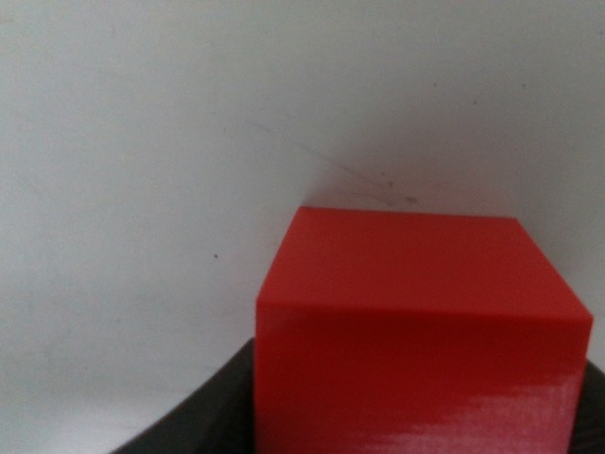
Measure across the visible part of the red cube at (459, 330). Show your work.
Real span ≈ 4.9 cm
Edges: (256, 330), (590, 330)
Span in pixels = 590 - 256 = 334 px
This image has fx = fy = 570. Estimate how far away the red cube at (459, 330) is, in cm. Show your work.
Distance from the camera = focal length × real span / span in pixels = 570 × 4.9 / 334 = 8.4 cm
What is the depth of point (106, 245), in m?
0.13
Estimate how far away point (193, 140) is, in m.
0.12
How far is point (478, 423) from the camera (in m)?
0.09
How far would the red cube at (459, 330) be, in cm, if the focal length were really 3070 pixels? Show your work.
Distance from the camera = focal length × real span / span in pixels = 3070 × 4.9 / 334 = 45.0 cm
